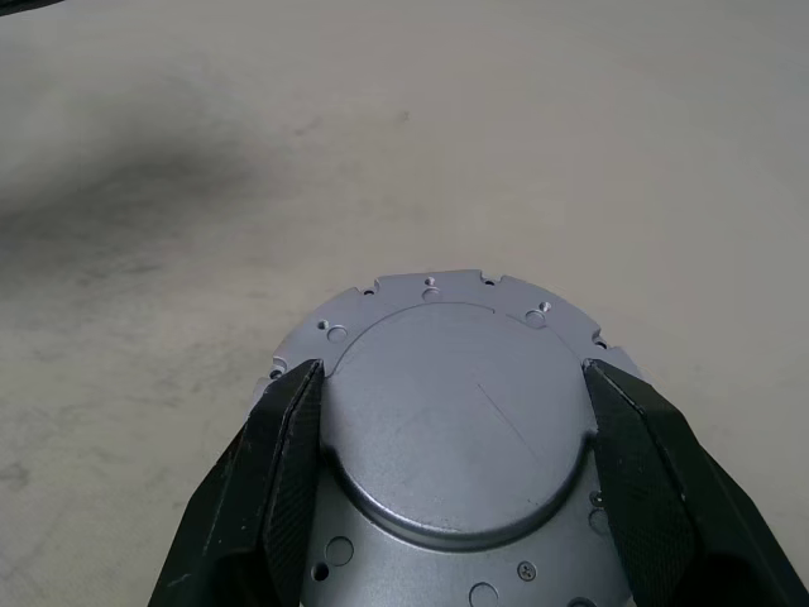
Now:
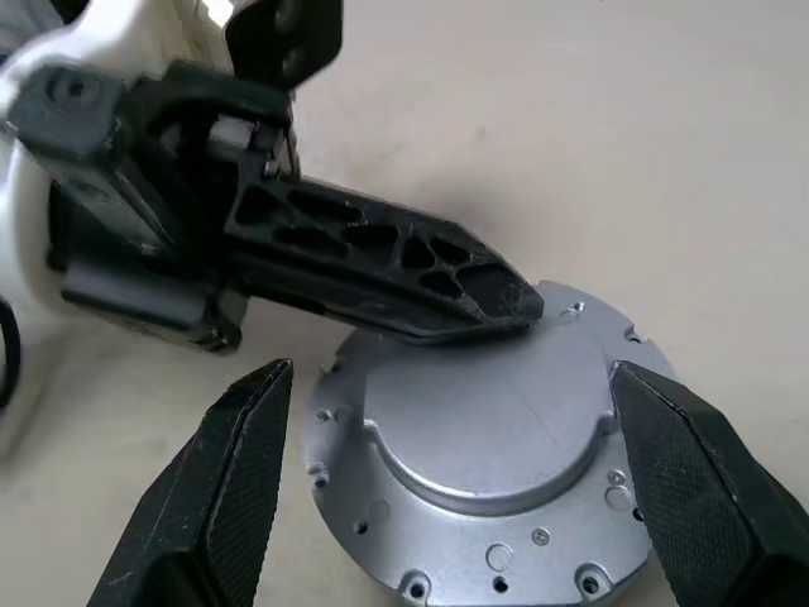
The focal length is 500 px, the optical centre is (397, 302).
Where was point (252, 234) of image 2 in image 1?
moved
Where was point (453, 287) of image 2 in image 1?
moved
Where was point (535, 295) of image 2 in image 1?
moved
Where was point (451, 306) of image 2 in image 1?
moved
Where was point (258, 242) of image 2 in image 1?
moved
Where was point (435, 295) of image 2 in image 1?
moved
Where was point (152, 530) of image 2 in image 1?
on the gripper
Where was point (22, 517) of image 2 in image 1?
out of view
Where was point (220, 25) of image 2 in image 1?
out of view
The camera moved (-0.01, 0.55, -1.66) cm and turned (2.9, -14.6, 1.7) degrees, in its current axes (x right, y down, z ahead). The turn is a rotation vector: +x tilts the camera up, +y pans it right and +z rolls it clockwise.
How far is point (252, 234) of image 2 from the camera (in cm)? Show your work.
In image 1: it moved, so can't triangulate
Depth ≈ 10.2 cm
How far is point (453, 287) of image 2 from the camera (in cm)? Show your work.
In image 1: it moved, so can't triangulate
Depth ≈ 11.1 cm
